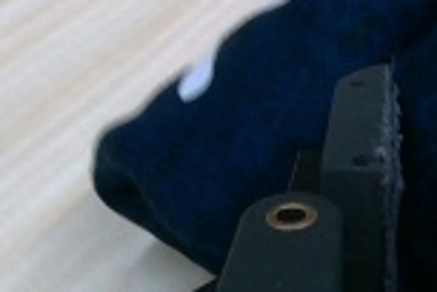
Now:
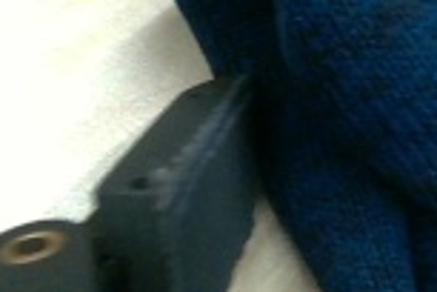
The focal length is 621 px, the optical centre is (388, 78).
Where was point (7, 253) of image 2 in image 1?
on the gripper
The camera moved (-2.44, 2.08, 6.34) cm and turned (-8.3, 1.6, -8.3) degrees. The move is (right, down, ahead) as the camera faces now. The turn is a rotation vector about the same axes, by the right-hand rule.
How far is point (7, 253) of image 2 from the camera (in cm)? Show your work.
Same point in image 1: it moves with the camera, so can't triangulate
Depth by eye ≈ 6.0 cm
